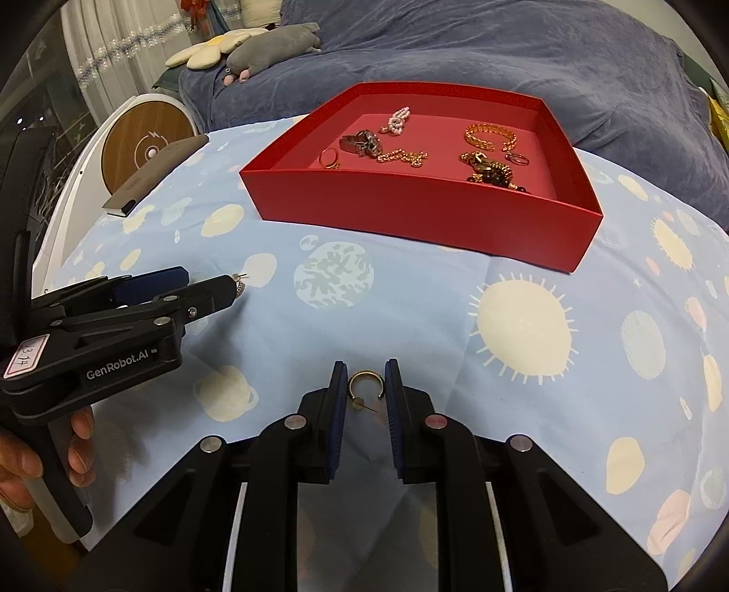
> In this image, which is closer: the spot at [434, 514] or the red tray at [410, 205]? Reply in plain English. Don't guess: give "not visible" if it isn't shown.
The spot at [434, 514] is closer to the camera.
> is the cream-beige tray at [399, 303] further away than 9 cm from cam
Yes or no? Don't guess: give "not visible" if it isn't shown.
not visible
